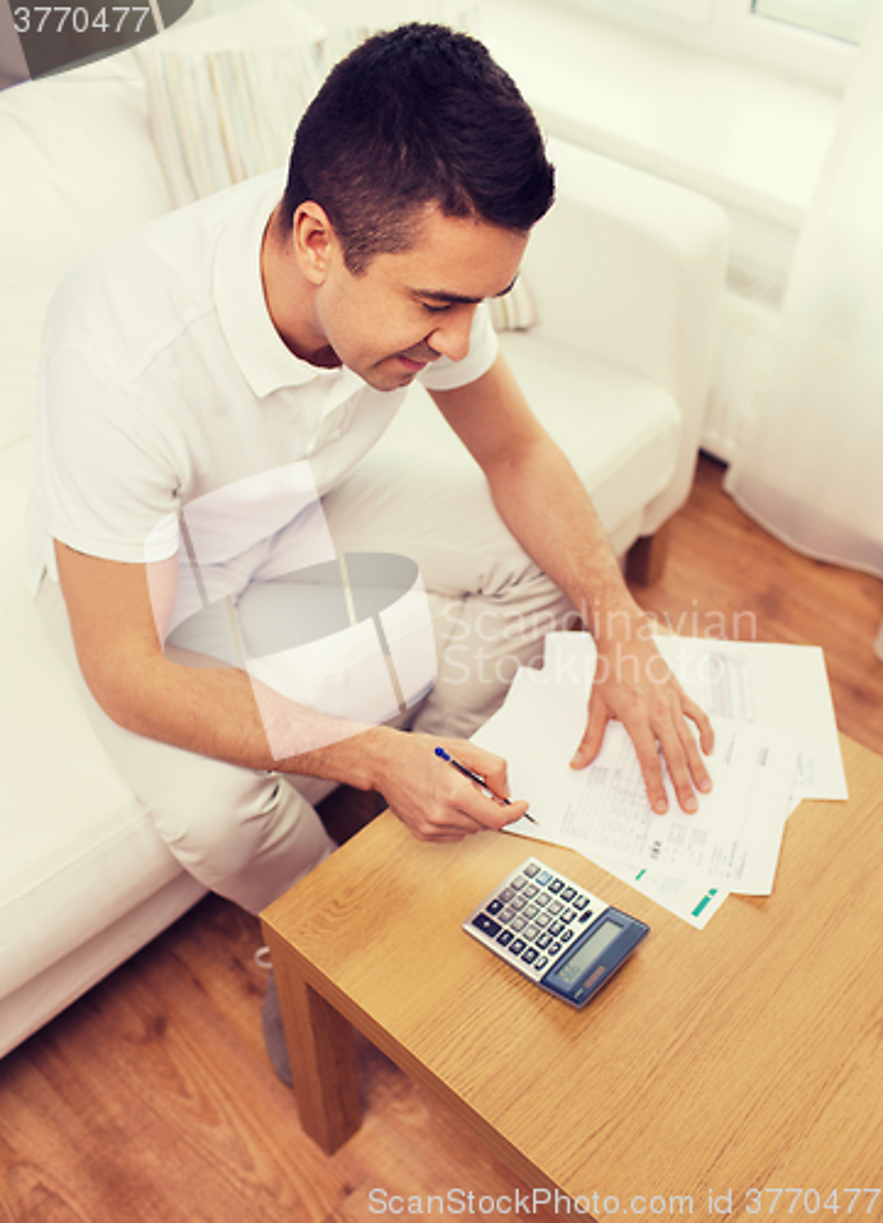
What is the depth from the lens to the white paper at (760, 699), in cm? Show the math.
Edge pixels: (667, 635), (845, 799)
Actual size across the line of sight ≈ 26.6 cm
Size in the image = √((845 - 667)² + (799 - 635)²) = 242 px
Focal length ≈ 1000 px
Depth = focal length · actual size / size in the image = 1000 · 26.6 / 242 = 109.9 cm
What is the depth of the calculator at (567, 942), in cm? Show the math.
Edge pixels: (497, 885), (617, 971)
Actual size across the line of sight ≈ 12.9 cm
Size in the image = √((617 - 497)² + (971 - 885)²) = 148 px
Depth = focal length · actual size / size in the image = 1000 · 12.9 / 148 = 87.2 cm
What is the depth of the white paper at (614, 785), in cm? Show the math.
Edge pixels: (474, 737), (786, 820)
Actual size across the line of sight ≈ 32.1 cm
Size in the image = √((786 - 474)² + (820 - 737)²) = 323 px
Depth = focal length · actual size / size in the image = 1000 · 32.1 / 323 = 99.4 cm
